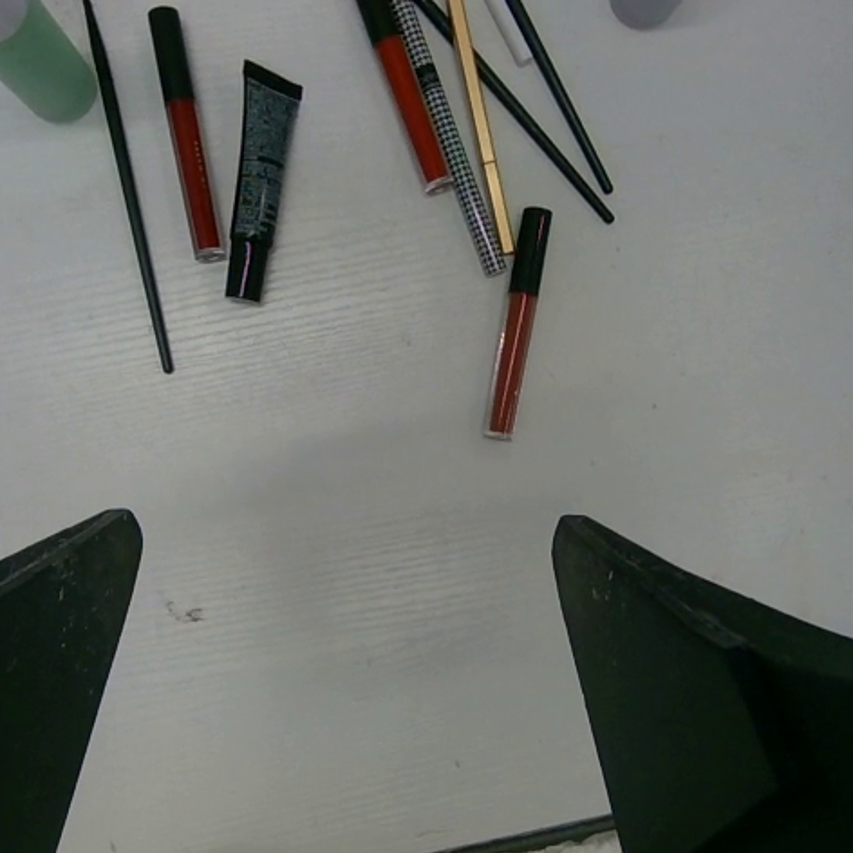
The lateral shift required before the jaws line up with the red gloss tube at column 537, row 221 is 76 millimetres to the right.
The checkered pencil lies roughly 200 millimetres from the fingertips.
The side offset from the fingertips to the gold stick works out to 44 millimetres to the right.
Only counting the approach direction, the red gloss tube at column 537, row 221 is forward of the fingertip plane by 188 millimetres.
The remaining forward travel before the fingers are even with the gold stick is 238 millimetres.
